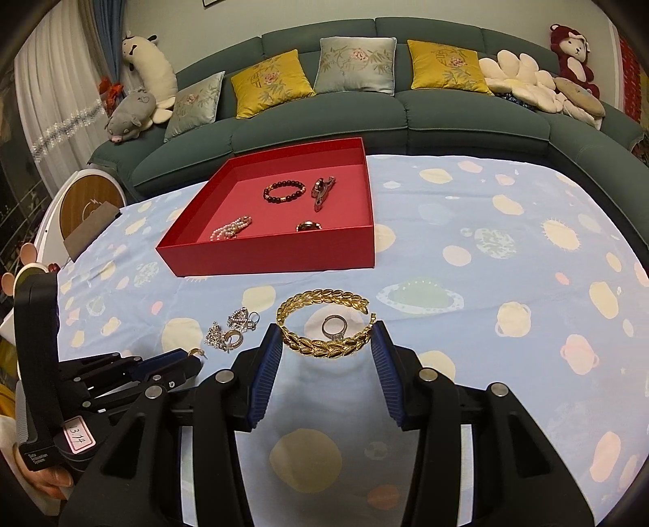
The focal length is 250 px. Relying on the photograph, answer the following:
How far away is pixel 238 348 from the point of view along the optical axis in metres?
0.194

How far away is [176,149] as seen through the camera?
975 mm

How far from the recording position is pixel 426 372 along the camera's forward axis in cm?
7.3

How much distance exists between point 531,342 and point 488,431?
153 millimetres

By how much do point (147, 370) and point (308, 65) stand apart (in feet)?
4.930

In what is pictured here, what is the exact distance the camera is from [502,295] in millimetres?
179

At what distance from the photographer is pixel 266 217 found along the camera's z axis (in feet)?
1.072

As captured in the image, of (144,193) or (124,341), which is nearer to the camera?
(124,341)

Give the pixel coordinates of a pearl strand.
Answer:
(231, 229)

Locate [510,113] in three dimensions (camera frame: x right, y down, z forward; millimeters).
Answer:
(757, -609, 666)

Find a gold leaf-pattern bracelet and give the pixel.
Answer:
[324,323]

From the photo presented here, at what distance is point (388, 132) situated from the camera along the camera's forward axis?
803 millimetres

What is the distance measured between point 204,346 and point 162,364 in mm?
45

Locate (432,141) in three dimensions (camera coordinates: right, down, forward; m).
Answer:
(0.402, -0.454, 0.790)

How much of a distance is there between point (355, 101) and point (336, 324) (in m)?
0.981

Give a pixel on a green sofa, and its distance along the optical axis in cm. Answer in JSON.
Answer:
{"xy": [447, 110], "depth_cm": 72.7}

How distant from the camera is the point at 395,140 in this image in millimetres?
828

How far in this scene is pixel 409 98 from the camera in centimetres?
82.4

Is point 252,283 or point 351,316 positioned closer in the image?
point 351,316

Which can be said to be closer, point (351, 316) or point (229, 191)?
point (351, 316)

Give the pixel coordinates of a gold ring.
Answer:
[309,226]
